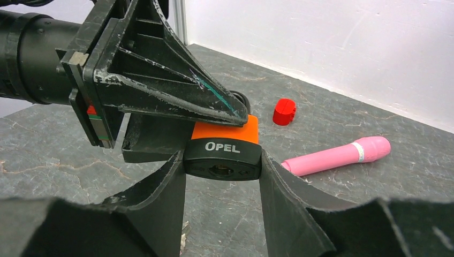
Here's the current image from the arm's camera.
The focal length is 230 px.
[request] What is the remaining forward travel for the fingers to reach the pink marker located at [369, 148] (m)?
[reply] Roughly 0.148 m ahead of the tips.
